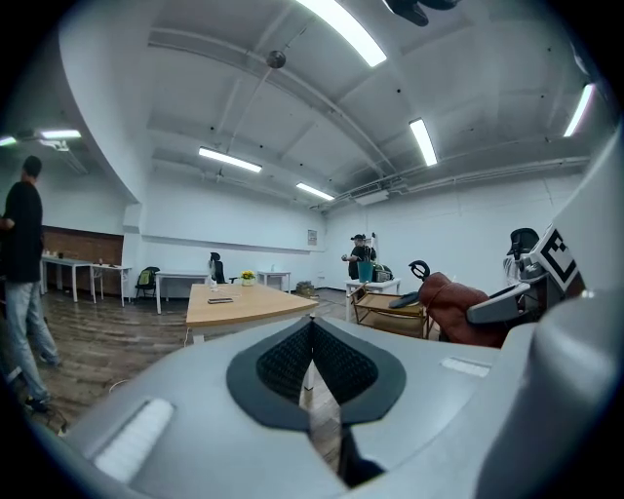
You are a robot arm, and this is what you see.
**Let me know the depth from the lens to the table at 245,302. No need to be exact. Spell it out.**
Ninety centimetres.

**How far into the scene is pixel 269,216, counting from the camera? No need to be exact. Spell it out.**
Four hundred twenty-two centimetres.

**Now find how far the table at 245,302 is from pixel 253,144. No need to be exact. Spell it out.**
Three hundred eleven centimetres.

